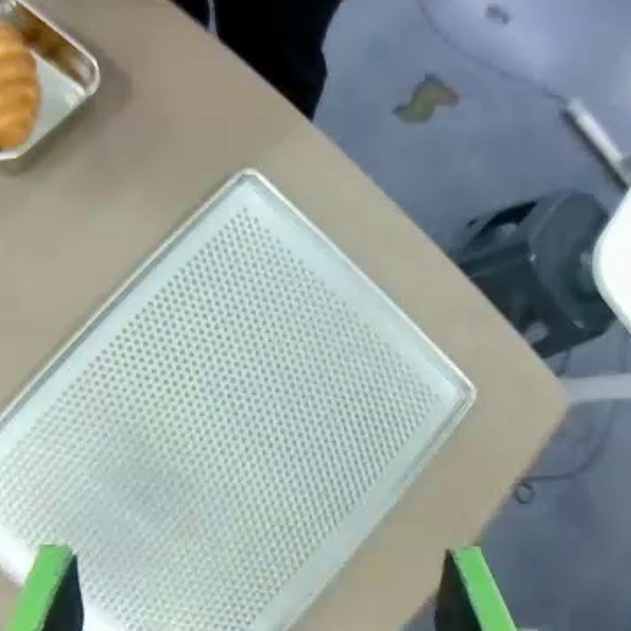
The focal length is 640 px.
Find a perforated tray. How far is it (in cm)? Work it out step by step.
Location: (222, 457)
Edge pixels: (83, 330), (342, 564)
Size in pixels = √((342 - 83)² + (564 - 330)²) = 349 px
Physical size ≈ 30.7 cm
Depth = focal length × physical size / size in pixels = 640 × 30.7 / 349 = 56.3 cm
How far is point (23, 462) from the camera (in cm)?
51.4
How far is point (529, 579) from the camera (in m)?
1.579
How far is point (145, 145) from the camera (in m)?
0.549
